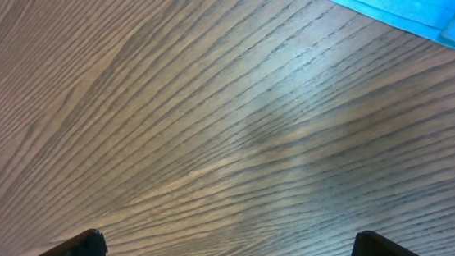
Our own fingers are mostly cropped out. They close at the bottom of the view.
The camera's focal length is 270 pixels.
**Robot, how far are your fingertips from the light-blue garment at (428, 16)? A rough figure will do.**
16 centimeters

